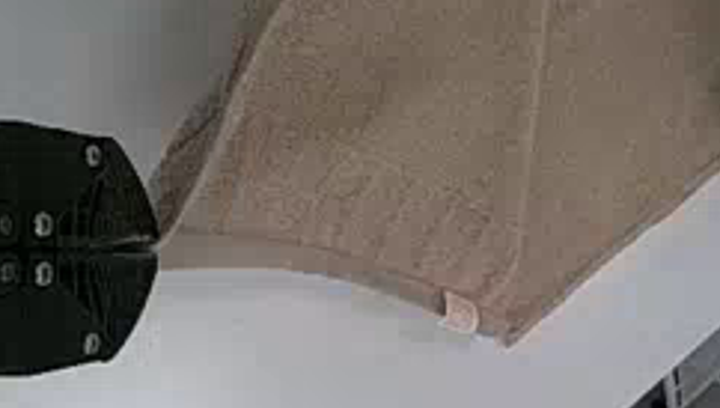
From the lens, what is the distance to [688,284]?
56.2 cm

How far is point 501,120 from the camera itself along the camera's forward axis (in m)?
0.392

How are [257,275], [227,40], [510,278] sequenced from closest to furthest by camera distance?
[227,40] → [257,275] → [510,278]

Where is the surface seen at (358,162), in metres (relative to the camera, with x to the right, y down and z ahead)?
(-0.001, -0.022, 0.354)

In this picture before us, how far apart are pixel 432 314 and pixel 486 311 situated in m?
0.043

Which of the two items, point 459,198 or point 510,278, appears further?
point 510,278

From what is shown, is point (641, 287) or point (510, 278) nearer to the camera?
point (510, 278)

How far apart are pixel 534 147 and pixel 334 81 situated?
0.149 meters

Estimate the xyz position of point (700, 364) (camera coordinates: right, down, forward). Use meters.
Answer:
(1.145, 0.540, 2.108)

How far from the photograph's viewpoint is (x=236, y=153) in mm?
318

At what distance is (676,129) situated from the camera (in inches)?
18.86

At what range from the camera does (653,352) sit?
22.46 inches

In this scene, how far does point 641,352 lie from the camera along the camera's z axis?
1.842ft

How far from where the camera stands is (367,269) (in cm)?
38.1

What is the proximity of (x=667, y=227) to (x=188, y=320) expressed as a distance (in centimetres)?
38.8

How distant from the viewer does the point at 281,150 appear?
33.0cm

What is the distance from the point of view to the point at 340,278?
0.374 m

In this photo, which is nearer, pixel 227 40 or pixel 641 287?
pixel 227 40

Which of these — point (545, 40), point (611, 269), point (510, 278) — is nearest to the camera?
point (545, 40)

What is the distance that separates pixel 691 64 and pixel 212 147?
35.6cm

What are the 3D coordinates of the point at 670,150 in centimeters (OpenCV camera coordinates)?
(23.4, -4.0, 48.3)

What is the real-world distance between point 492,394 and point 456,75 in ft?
0.817

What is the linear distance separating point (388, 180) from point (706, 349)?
213.9 centimetres
